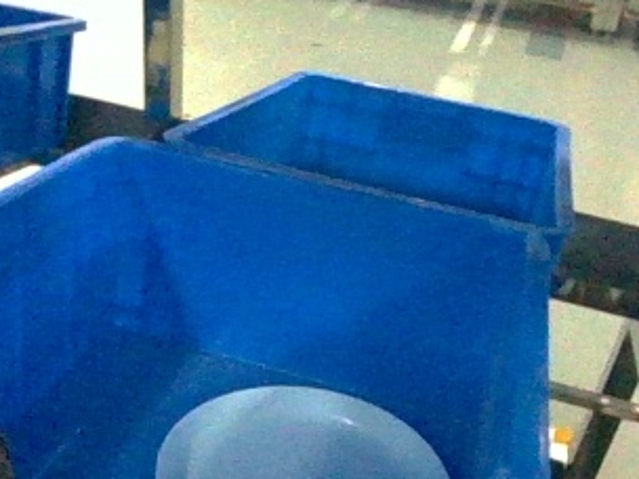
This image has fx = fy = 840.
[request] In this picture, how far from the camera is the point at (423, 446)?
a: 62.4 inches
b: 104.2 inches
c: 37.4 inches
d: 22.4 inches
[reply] d
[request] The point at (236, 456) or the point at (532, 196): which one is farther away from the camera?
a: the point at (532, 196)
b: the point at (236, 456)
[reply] a
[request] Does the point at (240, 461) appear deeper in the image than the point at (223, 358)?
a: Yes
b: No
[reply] b
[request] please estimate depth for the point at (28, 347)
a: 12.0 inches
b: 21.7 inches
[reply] b
